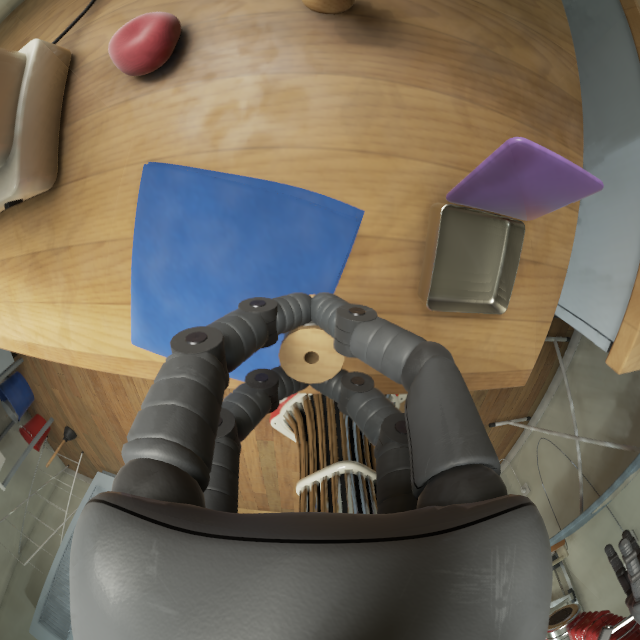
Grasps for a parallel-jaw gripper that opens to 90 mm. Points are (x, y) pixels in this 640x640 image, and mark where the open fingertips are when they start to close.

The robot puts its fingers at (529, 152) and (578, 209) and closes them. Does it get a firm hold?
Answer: No

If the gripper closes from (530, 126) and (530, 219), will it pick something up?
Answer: Yes

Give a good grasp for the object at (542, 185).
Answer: [[543, 219], [545, 135]]

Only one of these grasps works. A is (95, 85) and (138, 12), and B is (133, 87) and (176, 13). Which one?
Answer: B

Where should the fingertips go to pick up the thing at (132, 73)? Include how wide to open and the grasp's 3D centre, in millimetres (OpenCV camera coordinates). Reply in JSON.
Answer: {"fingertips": [[120, 83], [188, 13]], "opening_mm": 90, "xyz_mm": [-149, -243, 122]}

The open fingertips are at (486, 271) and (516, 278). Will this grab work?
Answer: Yes

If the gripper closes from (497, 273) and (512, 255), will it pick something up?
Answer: No

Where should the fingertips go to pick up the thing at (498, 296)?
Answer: [[474, 323], [483, 284]]

